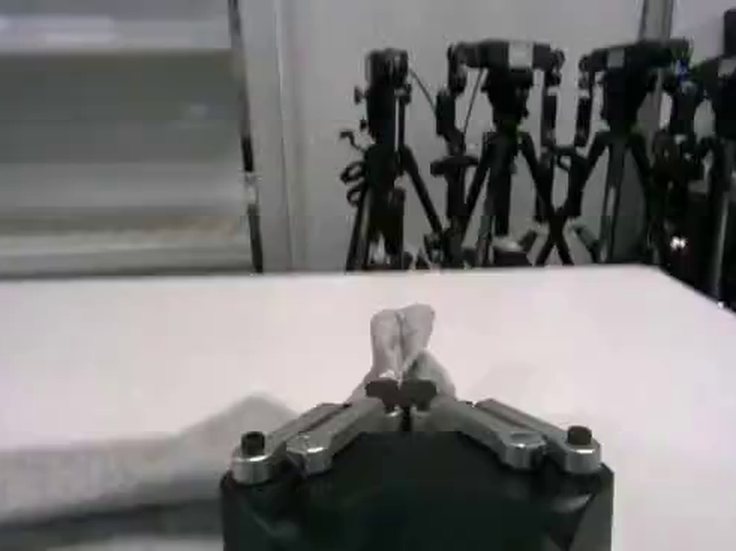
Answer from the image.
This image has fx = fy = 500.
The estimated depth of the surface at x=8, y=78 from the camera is 1.16 metres.
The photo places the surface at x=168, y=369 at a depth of 0.36 metres.
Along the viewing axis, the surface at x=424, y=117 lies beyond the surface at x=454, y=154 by 0.43 metres.
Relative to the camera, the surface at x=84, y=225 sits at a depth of 1.10 metres.
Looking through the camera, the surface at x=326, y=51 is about 1.37 metres away.
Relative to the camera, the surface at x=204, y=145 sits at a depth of 1.22 metres.
